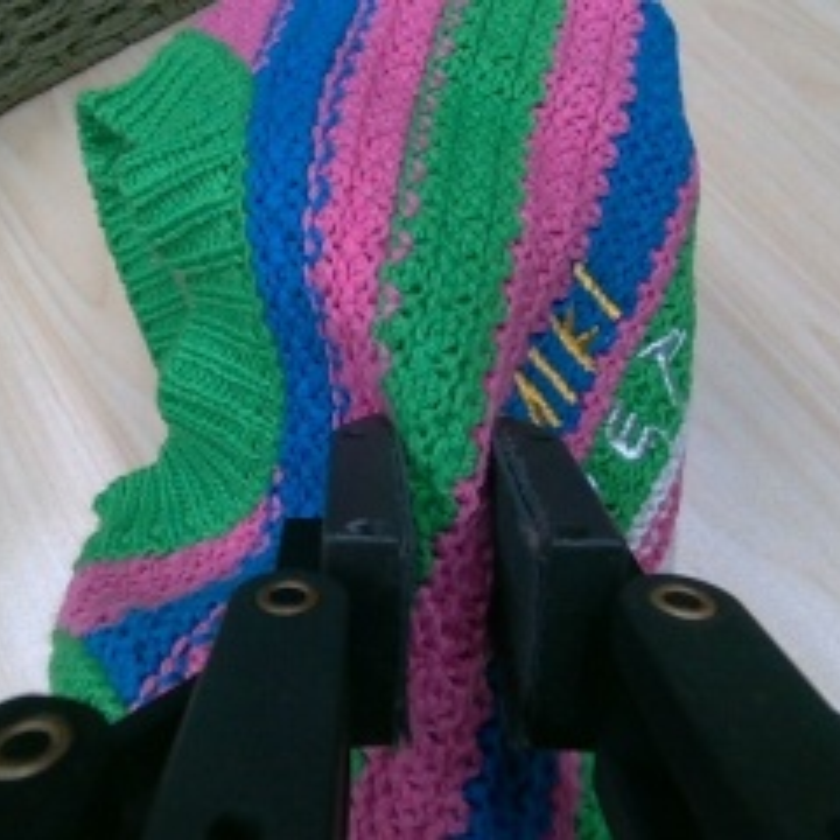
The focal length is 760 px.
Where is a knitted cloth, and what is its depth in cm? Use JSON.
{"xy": [393, 169], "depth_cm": 10.9}
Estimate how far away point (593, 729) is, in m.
0.075
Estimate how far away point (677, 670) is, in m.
0.058
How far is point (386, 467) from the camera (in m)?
0.087
